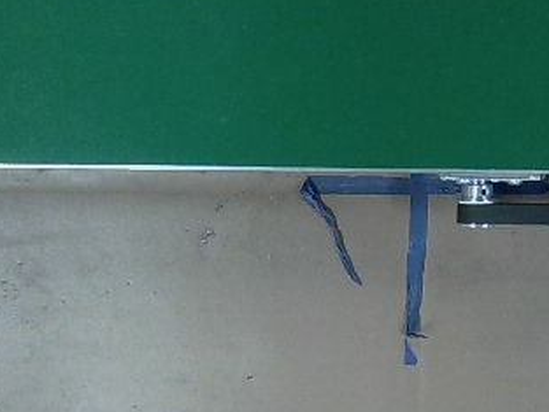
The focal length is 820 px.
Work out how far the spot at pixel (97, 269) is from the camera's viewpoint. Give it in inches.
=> I'd estimate 18.3 in.
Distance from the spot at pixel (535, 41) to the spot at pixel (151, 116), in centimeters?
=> 18.0 cm
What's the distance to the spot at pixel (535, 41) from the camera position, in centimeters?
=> The depth is 37.7 cm.
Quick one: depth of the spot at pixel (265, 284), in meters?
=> 0.458 m.
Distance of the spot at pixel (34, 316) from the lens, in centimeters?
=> 46.7 cm.
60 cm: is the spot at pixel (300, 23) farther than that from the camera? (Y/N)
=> N
